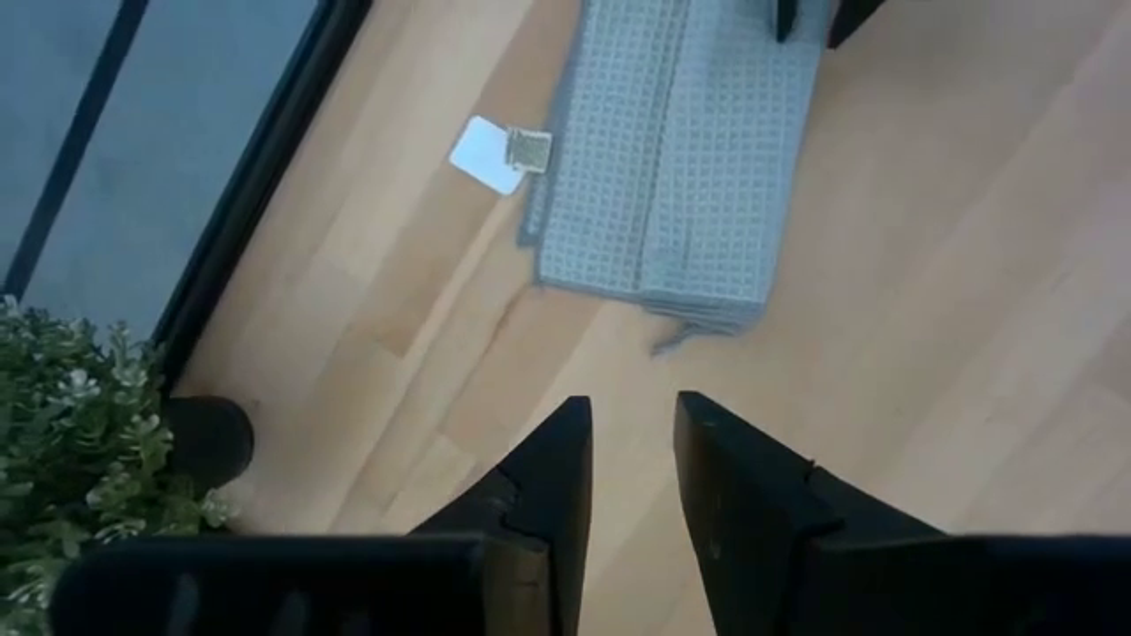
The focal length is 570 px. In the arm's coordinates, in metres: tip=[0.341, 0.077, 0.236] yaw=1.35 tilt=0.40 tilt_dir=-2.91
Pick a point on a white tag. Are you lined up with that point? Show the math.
White tag: pixel (490, 156)
Where the gripper would land: (663, 359)
Error right in the image: about -0.107 m
Error up in the image: about 0.130 m
Image right, in the arm's axes = (cos(yaw), sin(yaw)) = (cos(1.35), sin(1.35)) = (0.219, 0.976)
Image up, in the arm's axes = (-sin(yaw), cos(yaw)) = (-0.976, 0.219)
Move = error right * image right + error up * image up = -0.107 * (0.219, 0.976) + 0.130 * (-0.976, 0.219) = (-0.150, -0.076) m
Target = tip + move = (0.341, 0.077) + (-0.150, -0.076) = (0.191, 0.001) m
Length of the move = sqrt((-0.150)^2 + (-0.076)^2) = 0.168 m
Lined up (within 0.02 m)? 0.168 >= 0.02, so no
